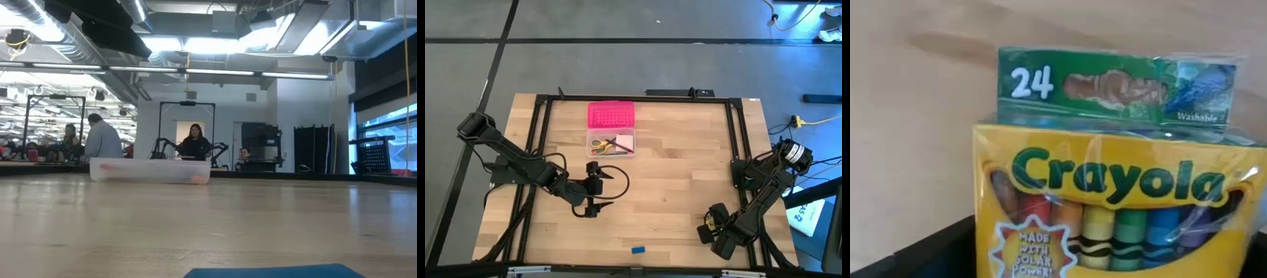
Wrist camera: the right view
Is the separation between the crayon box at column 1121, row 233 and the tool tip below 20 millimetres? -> no
